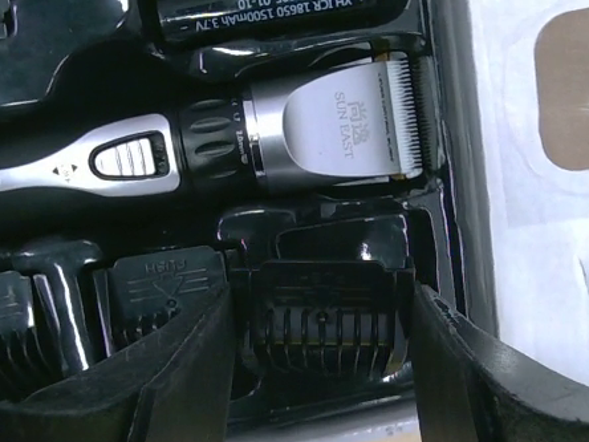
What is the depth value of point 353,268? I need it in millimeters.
Approx. 137 mm.
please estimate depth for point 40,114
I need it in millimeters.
Approx. 161 mm.
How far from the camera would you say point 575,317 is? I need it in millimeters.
Approx. 157 mm.
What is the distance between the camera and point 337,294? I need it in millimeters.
Approx. 138 mm.
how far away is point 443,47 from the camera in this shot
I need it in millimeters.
Approx. 158 mm.
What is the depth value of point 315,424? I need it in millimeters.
Approx. 170 mm.
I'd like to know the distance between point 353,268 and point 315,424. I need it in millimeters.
Approx. 64 mm.
